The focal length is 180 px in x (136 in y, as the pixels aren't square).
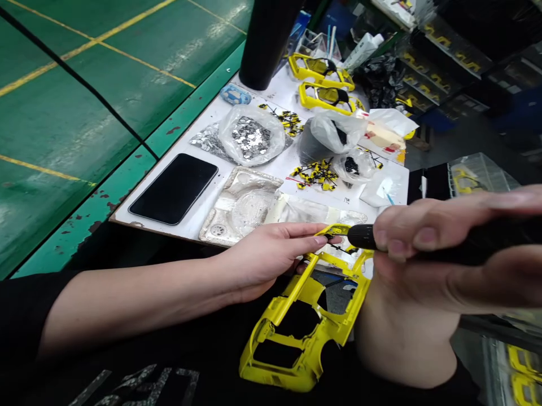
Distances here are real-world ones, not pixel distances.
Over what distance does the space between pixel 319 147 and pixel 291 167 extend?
85mm

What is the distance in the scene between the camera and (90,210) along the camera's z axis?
10.52 inches

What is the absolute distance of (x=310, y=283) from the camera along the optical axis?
10.13 inches

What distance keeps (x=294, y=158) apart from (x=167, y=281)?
37.9 cm

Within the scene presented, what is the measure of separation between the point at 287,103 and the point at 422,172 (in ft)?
2.34

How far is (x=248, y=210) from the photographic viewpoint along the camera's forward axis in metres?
0.29

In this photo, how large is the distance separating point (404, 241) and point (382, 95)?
72.6 centimetres

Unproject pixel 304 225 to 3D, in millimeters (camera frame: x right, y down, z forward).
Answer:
(46, 41, 240)

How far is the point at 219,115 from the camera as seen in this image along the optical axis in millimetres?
380

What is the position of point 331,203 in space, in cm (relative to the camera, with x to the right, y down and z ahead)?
(14.1, 0.3, 41.2)

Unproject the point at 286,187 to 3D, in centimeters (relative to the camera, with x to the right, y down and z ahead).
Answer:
(3.3, -4.3, 38.4)

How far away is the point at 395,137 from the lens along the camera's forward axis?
0.49m

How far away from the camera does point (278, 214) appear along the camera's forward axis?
0.34 m

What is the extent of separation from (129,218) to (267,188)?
22.6cm

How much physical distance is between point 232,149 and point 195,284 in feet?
0.97

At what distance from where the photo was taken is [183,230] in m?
0.29

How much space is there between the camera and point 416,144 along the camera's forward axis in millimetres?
2020

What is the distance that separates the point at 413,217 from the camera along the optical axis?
117 mm
